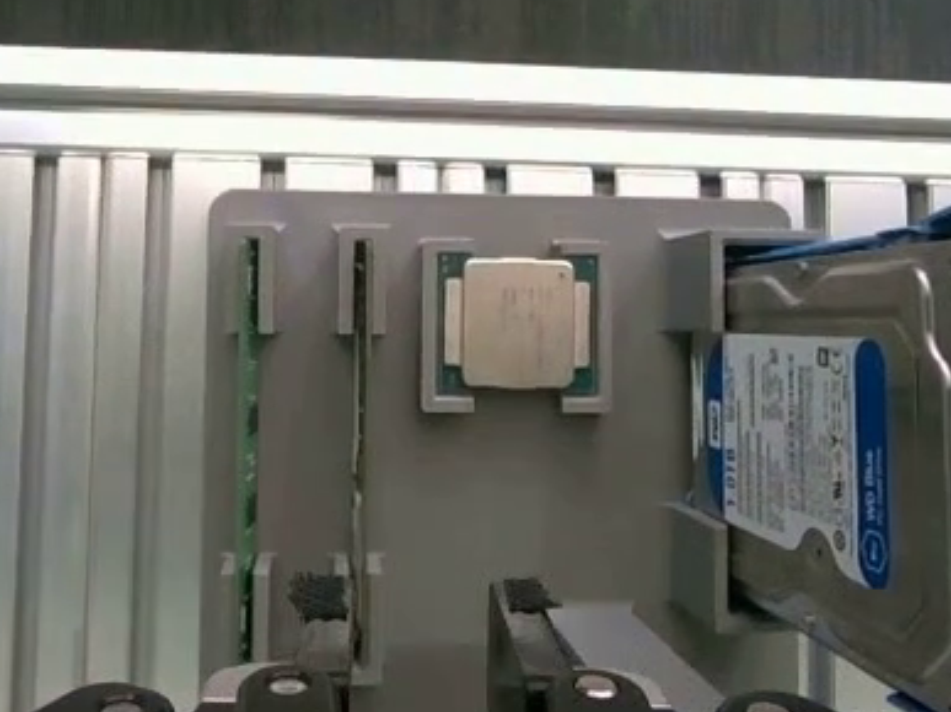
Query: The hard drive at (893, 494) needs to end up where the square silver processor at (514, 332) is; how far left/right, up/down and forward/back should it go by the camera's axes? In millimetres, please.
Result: left 72; up 28; forward 104
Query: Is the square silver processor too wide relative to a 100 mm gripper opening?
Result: no
